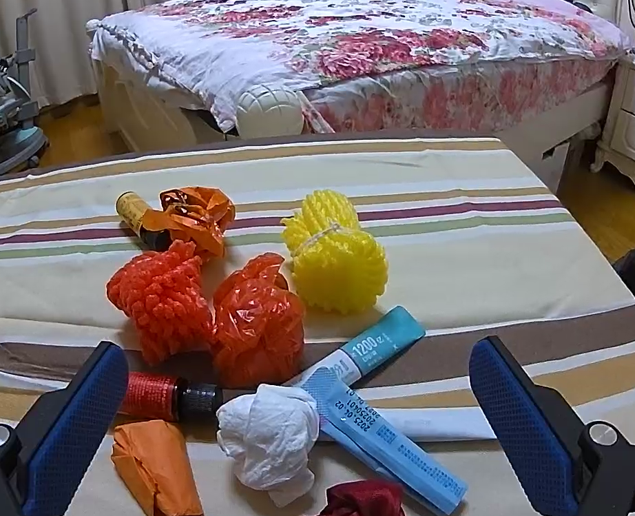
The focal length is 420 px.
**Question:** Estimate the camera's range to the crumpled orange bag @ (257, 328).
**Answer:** 19.1 cm.

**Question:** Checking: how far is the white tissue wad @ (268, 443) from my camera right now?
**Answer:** 15.3 cm.

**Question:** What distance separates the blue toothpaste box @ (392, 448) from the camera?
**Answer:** 16.6 cm.

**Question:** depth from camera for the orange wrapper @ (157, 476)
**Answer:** 15.9 cm.

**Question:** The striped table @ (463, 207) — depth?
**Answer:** 32.2 cm.

